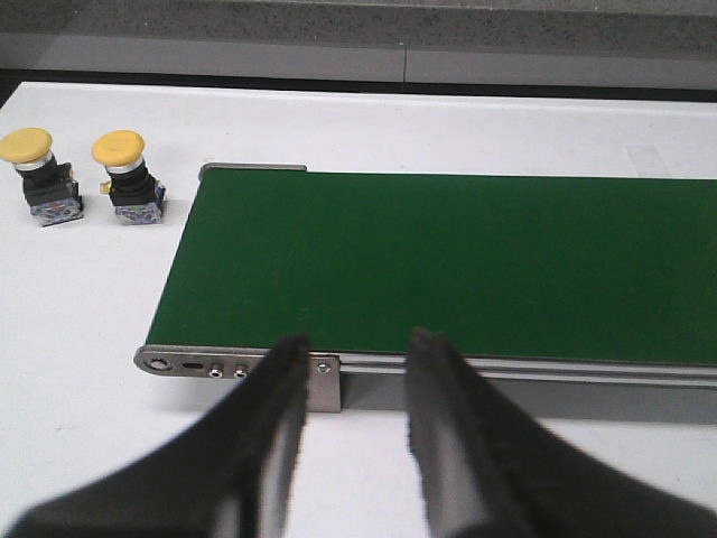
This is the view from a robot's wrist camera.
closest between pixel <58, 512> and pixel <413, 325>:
Pixel <58, 512>
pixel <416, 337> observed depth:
12.5 cm
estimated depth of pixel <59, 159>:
51.6 cm
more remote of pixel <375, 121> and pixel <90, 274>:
Pixel <375, 121>
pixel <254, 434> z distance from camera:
8.0 cm
